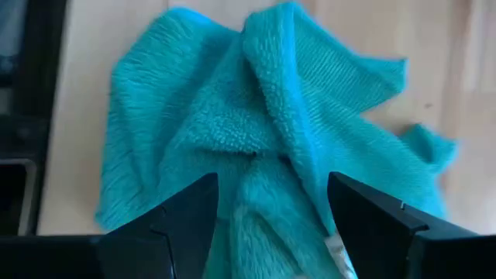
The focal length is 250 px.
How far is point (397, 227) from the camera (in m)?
0.06
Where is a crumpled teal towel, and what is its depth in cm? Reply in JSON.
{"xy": [270, 108], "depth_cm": 10.7}
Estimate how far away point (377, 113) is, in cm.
14.8
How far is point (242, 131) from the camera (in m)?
0.11
